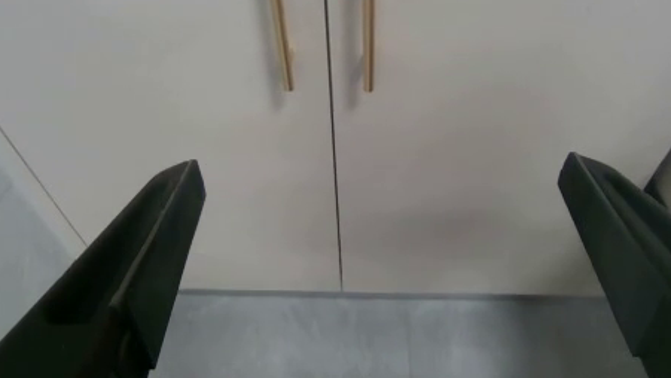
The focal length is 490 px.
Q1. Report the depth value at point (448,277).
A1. Estimated at 0.768 meters.

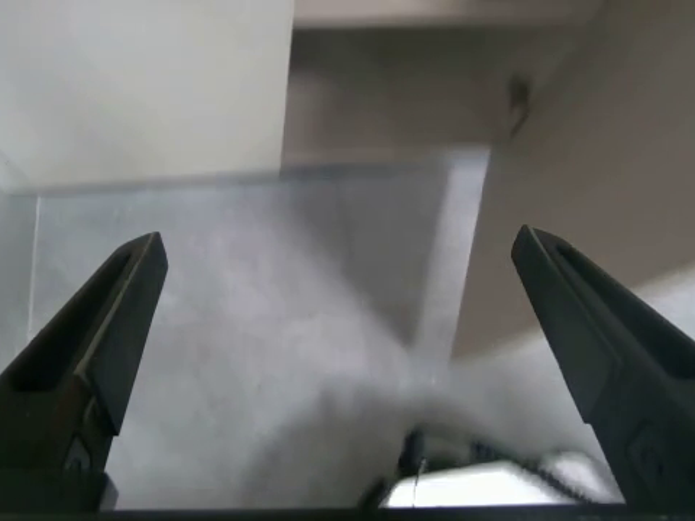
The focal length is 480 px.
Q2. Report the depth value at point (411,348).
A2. Estimated at 0.828 meters.

